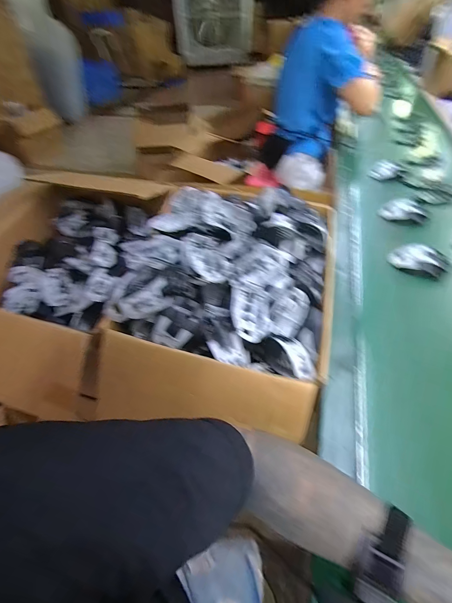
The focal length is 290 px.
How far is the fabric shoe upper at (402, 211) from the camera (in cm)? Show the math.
Edge pixels: (377, 211), (428, 214)
Real size ≈ 13.3 cm
Size in the image = sqrt((428 - 377)^2 + (214 - 211)^2) = 51 px
Depth = focal length * real size / size in the image = 290 * 13.3 / 51 = 75.6 cm
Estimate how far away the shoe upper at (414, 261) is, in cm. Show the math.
Edge pixels: (389, 253), (450, 267)
Real size ≈ 13.8 cm
Size in the image = sqrt((450 - 389)^2 + (267 - 253)^2) = 63 px
Depth = focal length * real size / size in the image = 290 * 13.8 / 63 = 63.5 cm
